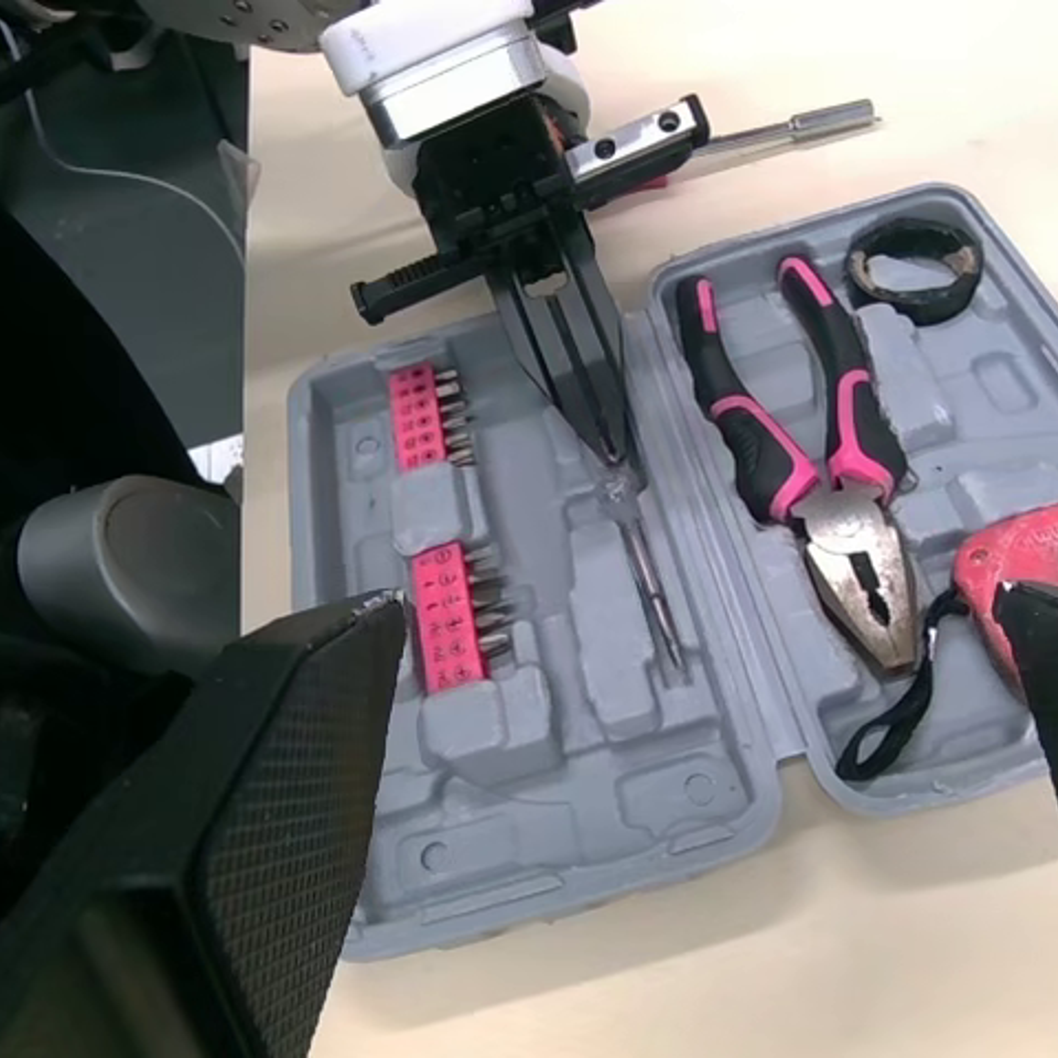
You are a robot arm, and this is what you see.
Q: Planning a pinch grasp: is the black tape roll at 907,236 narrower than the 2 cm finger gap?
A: No.
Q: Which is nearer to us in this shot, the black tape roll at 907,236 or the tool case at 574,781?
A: The tool case.
